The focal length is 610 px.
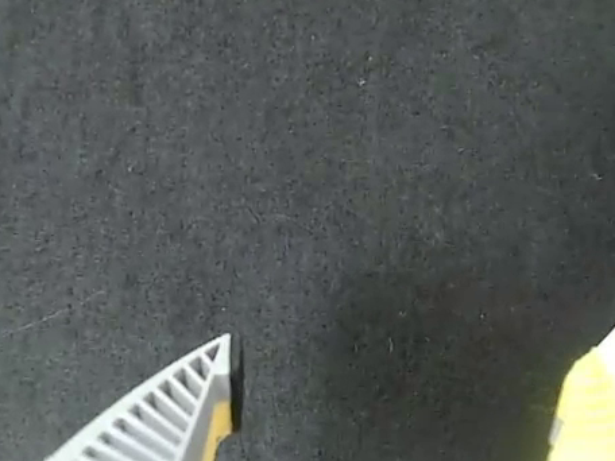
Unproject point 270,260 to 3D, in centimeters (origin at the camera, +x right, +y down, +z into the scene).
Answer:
(-1.0, 0.8, 16.9)

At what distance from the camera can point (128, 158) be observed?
0.174 meters

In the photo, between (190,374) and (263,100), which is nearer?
(190,374)

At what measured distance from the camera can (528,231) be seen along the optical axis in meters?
0.169

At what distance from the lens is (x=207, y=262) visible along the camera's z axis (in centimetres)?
16.9

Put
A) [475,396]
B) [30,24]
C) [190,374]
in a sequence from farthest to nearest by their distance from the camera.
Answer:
[30,24] > [475,396] > [190,374]

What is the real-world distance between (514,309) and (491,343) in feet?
0.036

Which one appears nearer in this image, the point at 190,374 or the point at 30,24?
the point at 190,374

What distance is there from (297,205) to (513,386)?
2.92 inches

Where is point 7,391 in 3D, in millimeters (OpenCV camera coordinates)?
(-83, 44, 163)

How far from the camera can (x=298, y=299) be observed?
167 mm

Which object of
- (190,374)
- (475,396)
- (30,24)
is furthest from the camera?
(30,24)

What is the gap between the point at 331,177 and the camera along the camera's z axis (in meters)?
0.173

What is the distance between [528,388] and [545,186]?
2.13 inches

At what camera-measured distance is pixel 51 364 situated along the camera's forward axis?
0.539 feet

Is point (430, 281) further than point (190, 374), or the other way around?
point (430, 281)

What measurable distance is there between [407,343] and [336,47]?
0.281 feet

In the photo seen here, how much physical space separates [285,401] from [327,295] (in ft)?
0.099

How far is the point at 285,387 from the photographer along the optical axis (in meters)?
0.163

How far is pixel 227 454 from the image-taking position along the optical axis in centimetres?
16.0

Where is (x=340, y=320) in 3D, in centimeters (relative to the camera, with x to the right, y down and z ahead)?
(0.9, 2.4, 16.5)

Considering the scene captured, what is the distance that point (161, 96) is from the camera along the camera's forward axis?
0.178 metres

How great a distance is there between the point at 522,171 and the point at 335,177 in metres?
0.050
